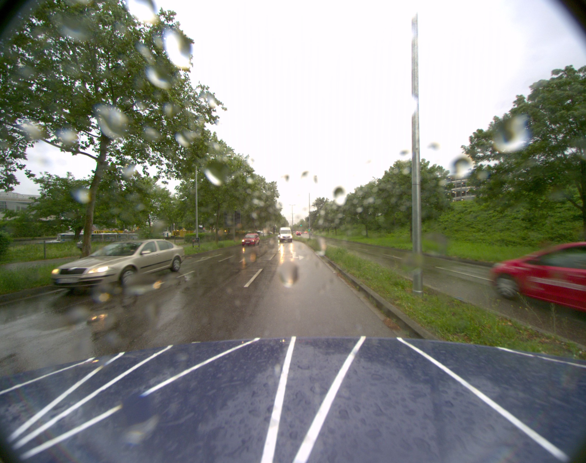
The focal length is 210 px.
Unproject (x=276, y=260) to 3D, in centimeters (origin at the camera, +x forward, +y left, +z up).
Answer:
(1242, 107, -161)

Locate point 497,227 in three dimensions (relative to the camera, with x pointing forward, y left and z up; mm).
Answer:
(19495, -19264, 581)

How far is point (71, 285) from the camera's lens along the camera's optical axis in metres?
5.36

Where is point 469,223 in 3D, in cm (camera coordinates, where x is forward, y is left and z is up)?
(2360, -2015, 123)

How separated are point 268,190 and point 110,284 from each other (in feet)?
144

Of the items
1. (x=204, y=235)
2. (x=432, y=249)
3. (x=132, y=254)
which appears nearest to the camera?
(x=132, y=254)

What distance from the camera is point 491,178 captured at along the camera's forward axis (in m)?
10.6

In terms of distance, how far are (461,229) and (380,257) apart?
53.8 feet

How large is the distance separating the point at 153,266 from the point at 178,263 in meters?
1.66

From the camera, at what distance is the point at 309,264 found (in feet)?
34.2

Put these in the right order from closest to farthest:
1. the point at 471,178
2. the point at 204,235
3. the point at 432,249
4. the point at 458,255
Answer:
the point at 471,178, the point at 458,255, the point at 432,249, the point at 204,235

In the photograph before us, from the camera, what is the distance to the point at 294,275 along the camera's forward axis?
8.04m

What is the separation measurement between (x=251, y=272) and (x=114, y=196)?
9576 mm

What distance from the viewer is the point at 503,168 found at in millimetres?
9975

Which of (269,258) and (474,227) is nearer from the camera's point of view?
(269,258)

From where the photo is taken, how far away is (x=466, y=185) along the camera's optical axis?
41.3ft

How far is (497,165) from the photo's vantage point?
10.2 m

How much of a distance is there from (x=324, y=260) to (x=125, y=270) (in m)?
8.13

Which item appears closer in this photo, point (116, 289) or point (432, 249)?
point (116, 289)

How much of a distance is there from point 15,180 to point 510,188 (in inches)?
842

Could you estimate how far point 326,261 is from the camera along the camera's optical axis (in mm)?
10314

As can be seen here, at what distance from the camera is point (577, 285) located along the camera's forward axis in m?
3.60

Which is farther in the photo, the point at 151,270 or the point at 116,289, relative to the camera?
the point at 151,270
